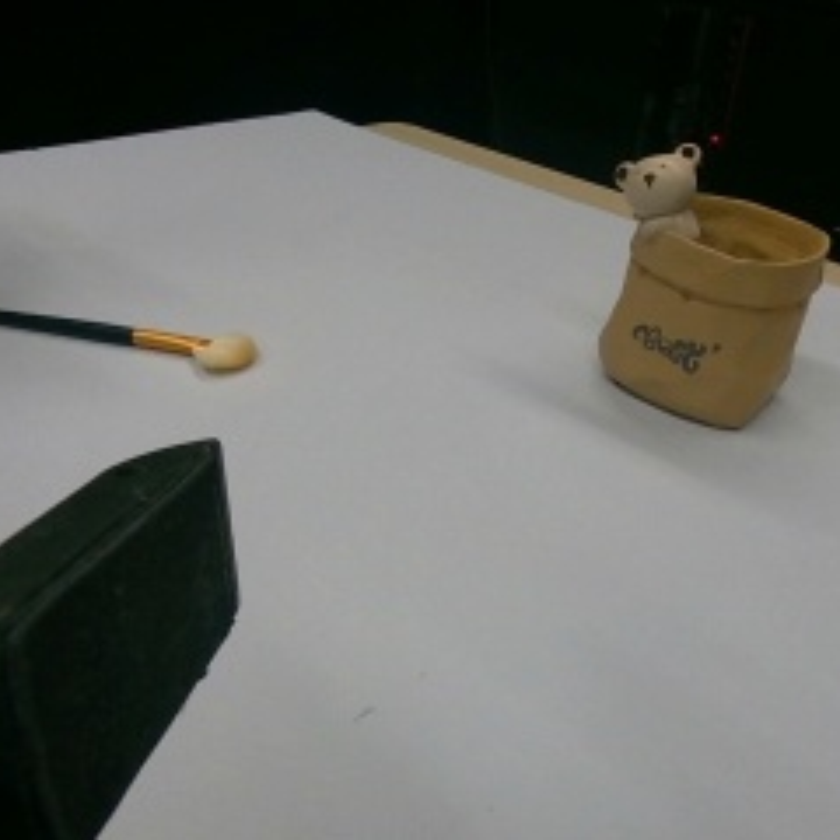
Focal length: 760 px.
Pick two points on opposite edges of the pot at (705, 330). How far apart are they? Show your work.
True size ~ 9.8 cm
Opposite edges: (655, 404), (729, 200)
Apparent size = sqrt((729 - 655)**2 + (404 - 200)**2) = 217 px
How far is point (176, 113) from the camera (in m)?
1.160
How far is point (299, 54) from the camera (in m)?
1.302
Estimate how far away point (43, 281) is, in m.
0.385
